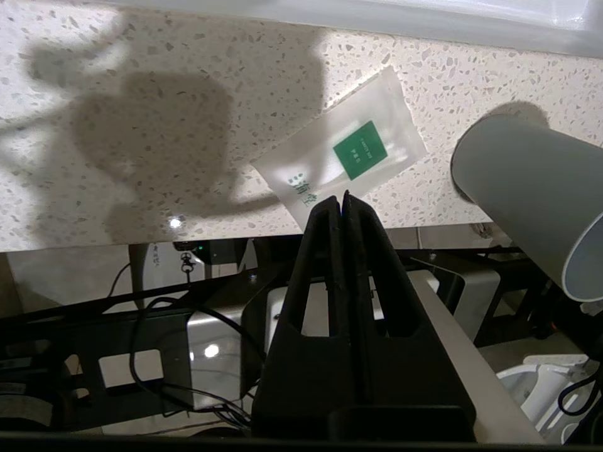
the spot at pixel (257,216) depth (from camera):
26.3 cm.
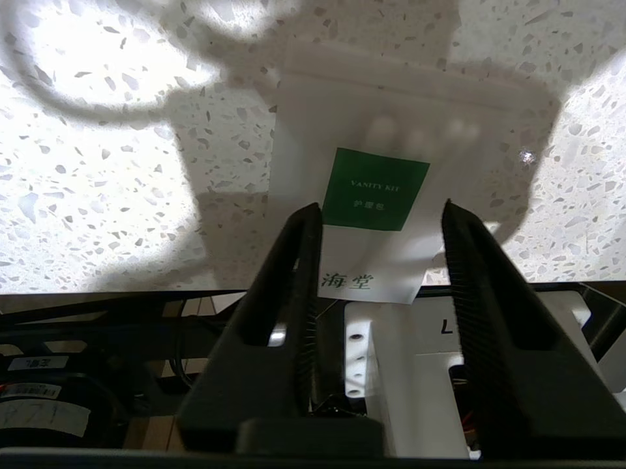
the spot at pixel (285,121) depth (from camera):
12.5 cm.
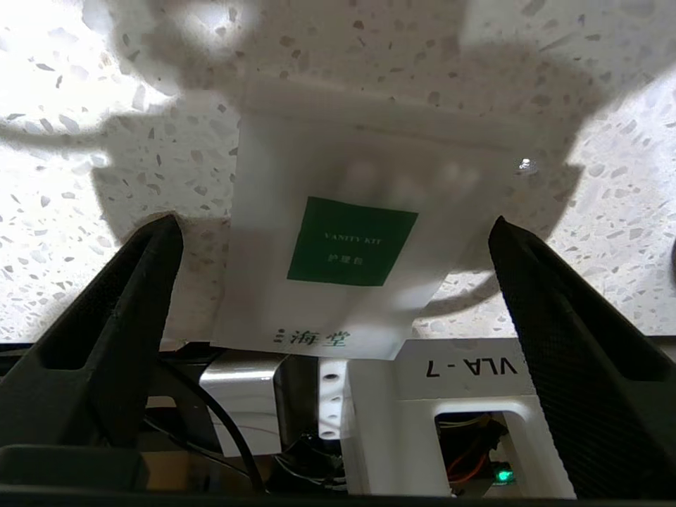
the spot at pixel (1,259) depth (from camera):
12.9 cm.
